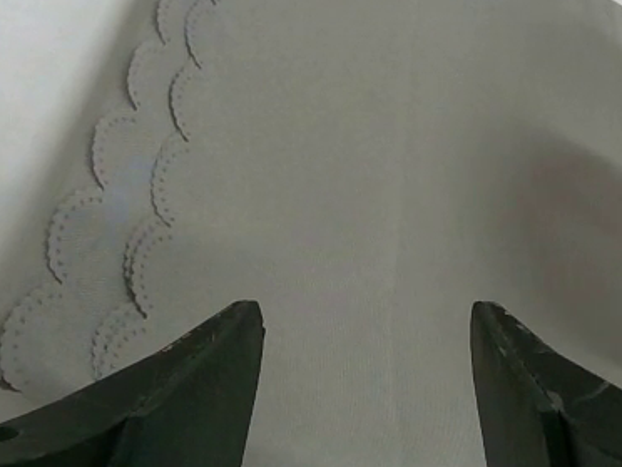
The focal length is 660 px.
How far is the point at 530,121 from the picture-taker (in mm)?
349

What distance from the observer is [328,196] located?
269 mm

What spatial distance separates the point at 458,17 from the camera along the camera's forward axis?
1.154 feet

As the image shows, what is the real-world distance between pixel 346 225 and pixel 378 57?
94mm

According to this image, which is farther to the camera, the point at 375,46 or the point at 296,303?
the point at 375,46

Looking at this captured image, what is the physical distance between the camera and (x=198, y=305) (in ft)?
0.739

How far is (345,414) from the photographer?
23.5 cm

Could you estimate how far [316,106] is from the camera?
11.20 inches

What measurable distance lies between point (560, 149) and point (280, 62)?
0.553ft

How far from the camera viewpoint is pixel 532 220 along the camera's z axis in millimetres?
319

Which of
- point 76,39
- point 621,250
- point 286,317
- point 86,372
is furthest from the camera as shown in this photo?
point 621,250

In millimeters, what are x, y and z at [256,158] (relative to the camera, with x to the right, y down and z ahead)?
(-20, -29, 260)

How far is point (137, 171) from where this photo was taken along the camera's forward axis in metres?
0.233

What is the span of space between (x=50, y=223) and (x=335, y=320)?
4.04 inches

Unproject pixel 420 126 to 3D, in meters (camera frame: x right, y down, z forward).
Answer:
(0.053, -0.051, 0.310)

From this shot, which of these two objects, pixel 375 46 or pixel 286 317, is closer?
pixel 286 317

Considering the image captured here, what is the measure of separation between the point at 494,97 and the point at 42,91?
216 millimetres

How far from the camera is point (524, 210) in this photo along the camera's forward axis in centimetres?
32.0

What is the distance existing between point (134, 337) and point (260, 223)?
0.212 feet

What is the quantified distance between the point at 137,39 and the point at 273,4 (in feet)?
0.229

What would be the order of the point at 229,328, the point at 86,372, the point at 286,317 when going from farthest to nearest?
1. the point at 286,317
2. the point at 86,372
3. the point at 229,328

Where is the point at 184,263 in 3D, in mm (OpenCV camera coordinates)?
(-42, 10, 229)

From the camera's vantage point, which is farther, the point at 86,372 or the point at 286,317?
the point at 286,317
